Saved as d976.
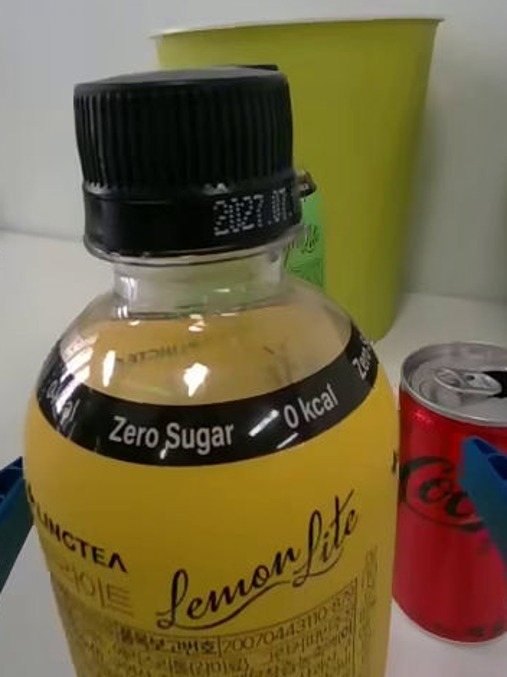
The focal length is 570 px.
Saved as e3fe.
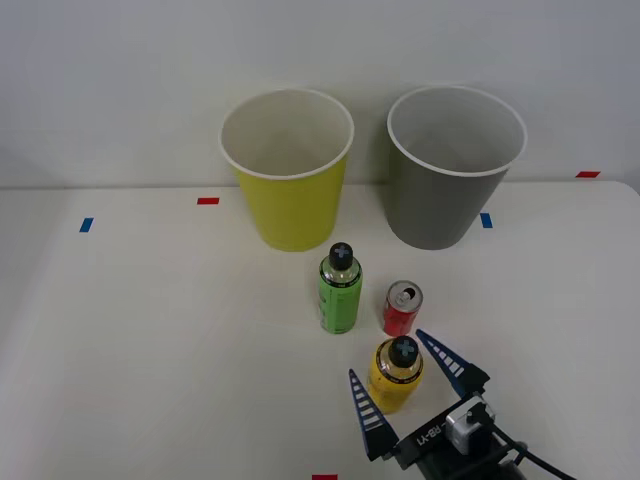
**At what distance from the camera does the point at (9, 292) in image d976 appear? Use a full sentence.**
In camera coordinates, the point at (9, 292) in image d976 has a depth of 57.1 centimetres.

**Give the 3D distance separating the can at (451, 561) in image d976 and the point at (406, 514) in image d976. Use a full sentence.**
As the crow flies, the can at (451, 561) in image d976 to the point at (406, 514) in image d976 is 2.1 centimetres.

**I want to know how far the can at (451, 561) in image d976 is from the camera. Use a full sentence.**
The depth of the can at (451, 561) in image d976 is 20.3 centimetres.

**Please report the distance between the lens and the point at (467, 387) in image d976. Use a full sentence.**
From the lens, the point at (467, 387) in image d976 is about 19.5 centimetres away.

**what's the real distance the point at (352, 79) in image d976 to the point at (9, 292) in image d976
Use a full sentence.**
The direct distance between the point at (352, 79) in image d976 and the point at (9, 292) in image d976 works out to 40.9 centimetres.

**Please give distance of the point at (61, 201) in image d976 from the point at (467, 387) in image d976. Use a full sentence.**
A string stretched from the point at (61, 201) in image d976 to the point at (467, 387) in image d976 would measure 63.0 centimetres.

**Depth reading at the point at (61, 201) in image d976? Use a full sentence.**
In camera coordinates, the point at (61, 201) in image d976 has a depth of 70.5 centimetres.

